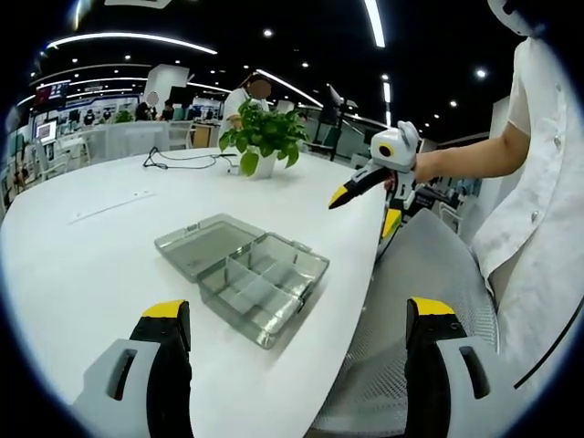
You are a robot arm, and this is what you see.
Pixel <356, 304> is how far from the camera? Answer in meters. A rough figure will do. 0.28 m, roughly.
How far off is pixel <335, 138> from whoever took this picture? Answer in meters. A rough figure will do. 2.05 m from the camera.
Which is the far one, pixel <369, 372> or pixel <194, 329>? Pixel <194, 329> is more distant.
From where this photo was taken, how far away is pixel <322, 211>? Answer in meters. A rough figure will do. It's roughly 0.60 m from the lens.
What's the length of the vector from pixel <356, 304> to pixel <427, 244>? Answer in meters. A rough figure will do. Best guess: 0.17 m.
Pixel <427, 244> closer than pixel <183, 174>? True or false? true
